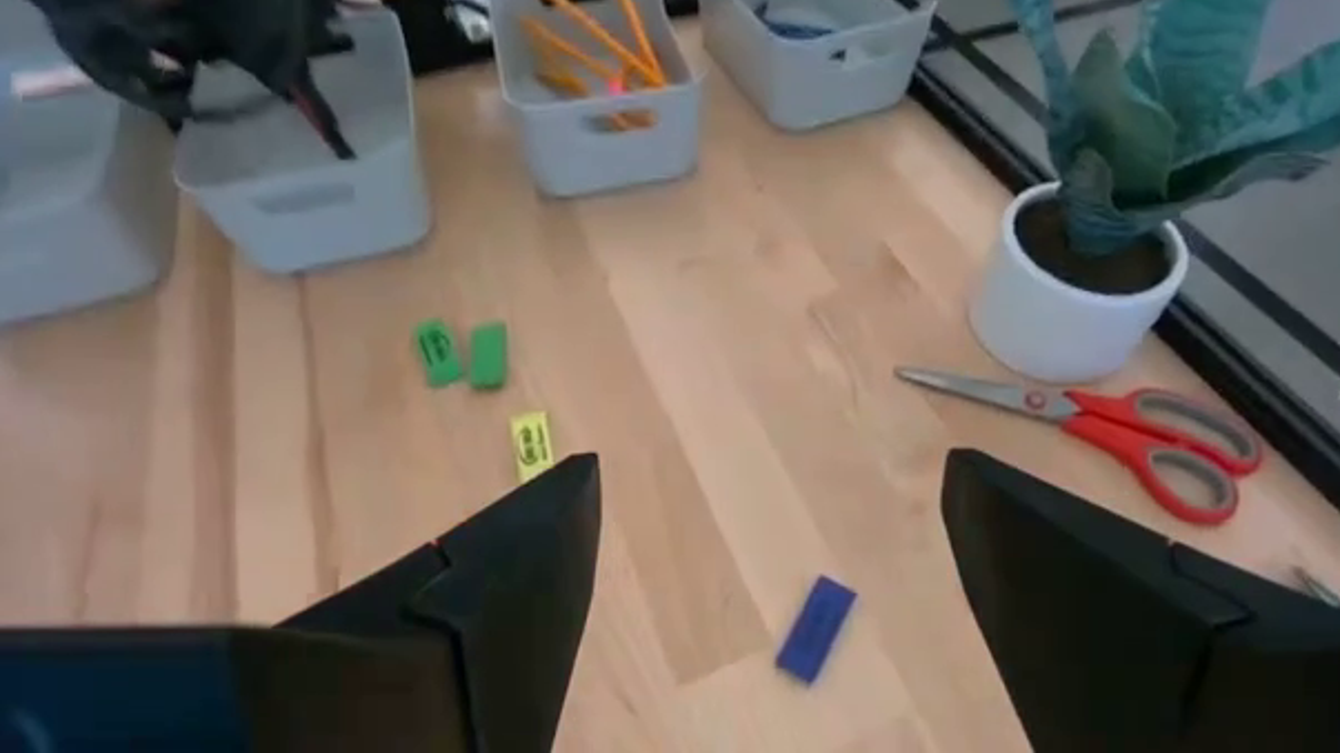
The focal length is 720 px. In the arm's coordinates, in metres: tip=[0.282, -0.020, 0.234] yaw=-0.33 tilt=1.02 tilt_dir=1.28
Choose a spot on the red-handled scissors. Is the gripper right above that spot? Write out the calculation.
Red-handled scissors: at (1210, 445)
Where the gripper would land: below the picture
Error right in the picture: about 0.251 m
Error up in the picture: about 0.148 m
Picture right, in the arm's axes = (cos(yaw), sin(yaw)) = (cos(-0.33), sin(-0.33)) = (0.946, -0.324)
Picture up, in the arm's axes = (-sin(yaw), cos(yaw)) = (0.324, 0.946)
Move = error right * picture right + error up * picture up = 0.251 * (0.946, -0.324) + 0.148 * (0.324, 0.946) = (0.285, 0.059) m
Target = tip + move = (0.282, -0.020) + (0.285, 0.059) = (0.567, 0.039) m
Length of the move = sqrt(0.285^2 + 0.059^2) = 0.291 m
Lined up (within 0.02 m)? 0.291 >= 0.02, so no
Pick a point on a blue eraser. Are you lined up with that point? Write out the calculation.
Blue eraser: at (810, 643)
Where the gripper would land: below the picture
Error right in the picture: about 0.027 m
Error up in the picture: about 0.047 m
Picture right, in the arm's axes = (cos(yaw), sin(yaw)) = (cos(-0.33), sin(-0.33)) = (0.946, -0.324)
Picture up, in the arm's axes = (-sin(yaw), cos(yaw)) = (0.324, 0.946)
Move = error right * picture right + error up * picture up = 0.027 * (0.946, -0.324) + 0.047 * (0.324, 0.946) = (0.041, 0.036) m
Target = tip + move = (0.282, -0.020) + (0.041, 0.036) = (0.323, 0.016) m
Length of the move = sqrt(0.041^2 + 0.036^2) = 0.055 m
Lined up (within 0.02 m)? 0.055 >= 0.02, so no
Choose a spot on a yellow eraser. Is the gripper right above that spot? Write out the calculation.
Yellow eraser: at (532, 423)
Where the gripper would land: below the picture
Error right in the picture: about -0.120 m
Error up in the picture: about 0.167 m
Picture right, in the arm's axes = (cos(yaw), sin(yaw)) = (cos(-0.33), sin(-0.33)) = (0.946, -0.324)
Picture up, in the arm's axes = (-sin(yaw), cos(yaw)) = (0.324, 0.946)
Move = error right * picture right + error up * picture up = -0.120 * (0.946, -0.324) + 0.167 * (0.324, 0.946) = (-0.059, 0.197) m
Target = tip + move = (0.282, -0.020) + (-0.059, 0.197) = (0.223, 0.177) m
Length of the move = sqrt((-0.059)^2 + 0.197^2) = 0.206 m
Lined up (within 0.02 m)? 0.206 >= 0.02, so no
